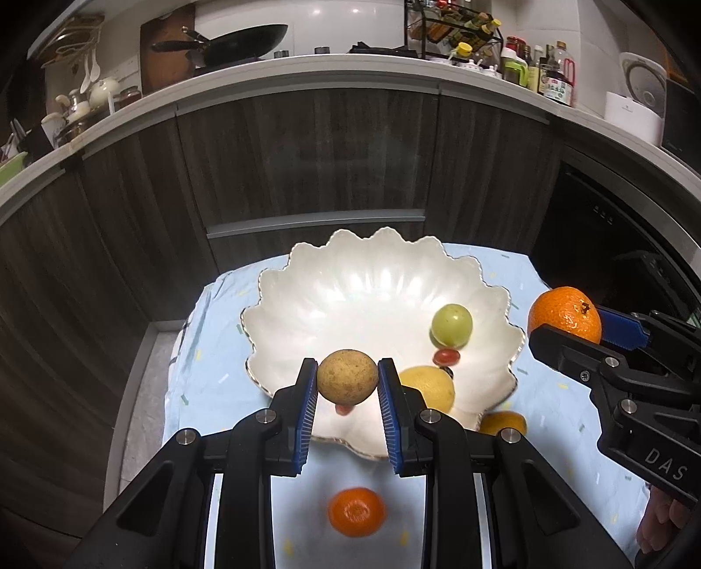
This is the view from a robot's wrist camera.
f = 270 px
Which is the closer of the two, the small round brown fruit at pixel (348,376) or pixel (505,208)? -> small round brown fruit at pixel (348,376)
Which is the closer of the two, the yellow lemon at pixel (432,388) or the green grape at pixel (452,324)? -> yellow lemon
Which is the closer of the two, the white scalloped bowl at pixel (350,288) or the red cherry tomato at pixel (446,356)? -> red cherry tomato
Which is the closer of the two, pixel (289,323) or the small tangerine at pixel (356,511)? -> small tangerine at pixel (356,511)
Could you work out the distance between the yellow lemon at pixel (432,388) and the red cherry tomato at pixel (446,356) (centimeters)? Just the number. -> 7.7
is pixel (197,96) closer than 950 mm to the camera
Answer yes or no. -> Yes.
